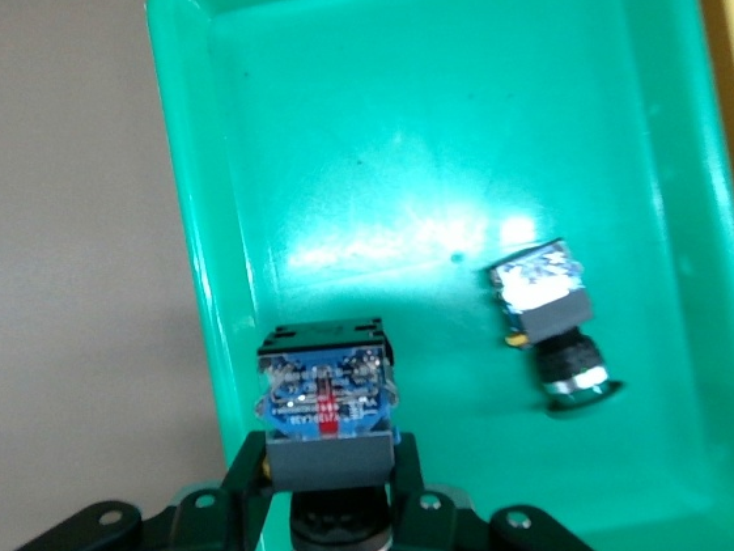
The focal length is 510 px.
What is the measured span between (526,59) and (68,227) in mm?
255

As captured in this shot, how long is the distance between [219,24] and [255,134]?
0.061 metres

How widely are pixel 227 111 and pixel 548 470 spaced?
24.8 cm

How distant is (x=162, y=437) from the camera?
264mm

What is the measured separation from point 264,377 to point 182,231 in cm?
14.8

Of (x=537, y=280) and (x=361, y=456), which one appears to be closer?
(x=361, y=456)

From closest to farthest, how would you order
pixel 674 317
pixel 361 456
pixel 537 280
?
1. pixel 361 456
2. pixel 537 280
3. pixel 674 317

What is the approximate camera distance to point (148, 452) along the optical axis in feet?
0.865

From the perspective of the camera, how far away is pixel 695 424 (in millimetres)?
253

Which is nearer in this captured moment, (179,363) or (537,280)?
(537,280)

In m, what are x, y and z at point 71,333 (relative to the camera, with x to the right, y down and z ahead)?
(-0.157, 0.031, 0.266)

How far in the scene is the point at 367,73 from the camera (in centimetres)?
26.1

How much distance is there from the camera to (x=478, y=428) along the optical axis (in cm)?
25.7

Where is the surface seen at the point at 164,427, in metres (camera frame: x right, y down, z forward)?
(-0.106, 0.080, 0.264)

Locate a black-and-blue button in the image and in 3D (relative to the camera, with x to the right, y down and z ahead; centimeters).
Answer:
[327, 402], at (-1.1, 3.4, 13.5)

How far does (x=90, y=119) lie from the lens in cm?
26.7

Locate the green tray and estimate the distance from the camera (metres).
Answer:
(377, 121), 0.261 metres

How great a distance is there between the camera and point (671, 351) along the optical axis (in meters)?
0.254

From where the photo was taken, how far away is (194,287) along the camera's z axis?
0.239 meters
